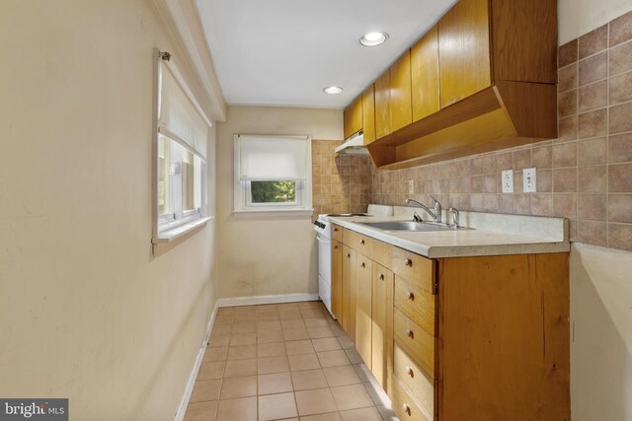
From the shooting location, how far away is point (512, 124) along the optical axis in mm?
1410

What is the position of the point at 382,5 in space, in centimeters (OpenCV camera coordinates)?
(36, -111, 168)

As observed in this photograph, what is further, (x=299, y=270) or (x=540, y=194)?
(x=299, y=270)

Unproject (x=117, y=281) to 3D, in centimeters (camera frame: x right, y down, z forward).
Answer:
(-59, 21, 92)

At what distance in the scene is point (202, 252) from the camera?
2508 mm

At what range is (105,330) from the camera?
0.85 m

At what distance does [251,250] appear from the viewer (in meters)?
3.48

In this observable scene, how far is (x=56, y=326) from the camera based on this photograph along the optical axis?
2.11 feet

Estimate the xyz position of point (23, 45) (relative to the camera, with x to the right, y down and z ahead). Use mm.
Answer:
(-522, -294, 553)

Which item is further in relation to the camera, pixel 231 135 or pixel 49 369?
pixel 231 135

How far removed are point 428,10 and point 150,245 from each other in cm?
185

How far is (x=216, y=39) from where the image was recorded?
2045 mm

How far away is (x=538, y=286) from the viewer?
1.32m

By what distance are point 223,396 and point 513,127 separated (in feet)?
7.08

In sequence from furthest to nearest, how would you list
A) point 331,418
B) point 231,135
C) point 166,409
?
point 231,135 > point 331,418 > point 166,409

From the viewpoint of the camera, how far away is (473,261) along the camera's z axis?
1.28 meters

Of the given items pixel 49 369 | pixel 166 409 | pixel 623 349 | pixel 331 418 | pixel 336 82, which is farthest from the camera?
pixel 336 82

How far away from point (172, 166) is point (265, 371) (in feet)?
5.04

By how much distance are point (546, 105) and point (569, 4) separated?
0.43 m

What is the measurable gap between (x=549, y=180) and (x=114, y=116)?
5.74 ft

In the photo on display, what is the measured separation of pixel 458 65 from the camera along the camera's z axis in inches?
62.7

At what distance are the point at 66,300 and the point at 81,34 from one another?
620mm
